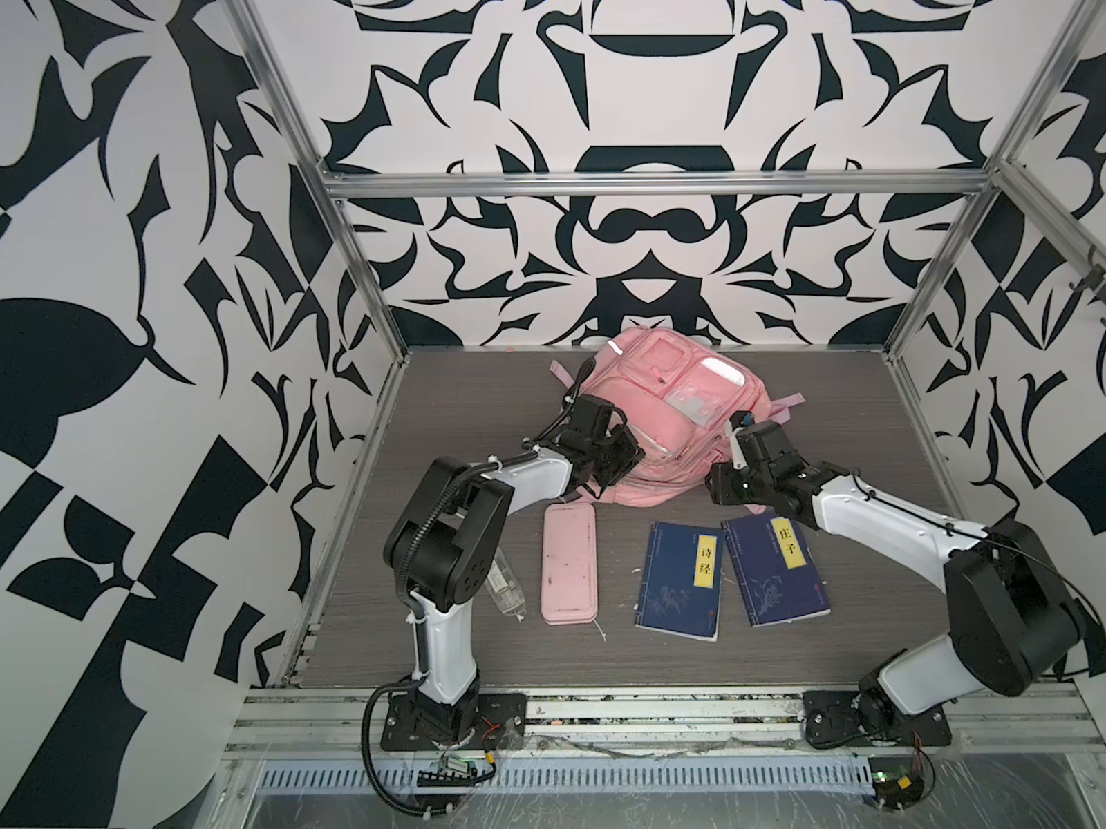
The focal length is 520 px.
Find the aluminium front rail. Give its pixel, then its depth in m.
(267, 720), 0.764 m
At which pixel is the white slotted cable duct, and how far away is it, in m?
(344, 778), 0.712 m
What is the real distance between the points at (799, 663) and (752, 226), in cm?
80.0
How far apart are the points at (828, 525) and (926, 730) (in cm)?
38.9
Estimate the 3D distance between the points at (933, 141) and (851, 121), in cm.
15.6
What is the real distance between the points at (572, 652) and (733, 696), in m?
0.253
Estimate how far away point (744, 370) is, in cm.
113.6
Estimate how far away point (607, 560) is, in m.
0.915
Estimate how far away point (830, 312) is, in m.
1.217
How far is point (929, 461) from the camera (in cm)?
108.9
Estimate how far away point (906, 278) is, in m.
1.158
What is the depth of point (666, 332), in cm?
121.1
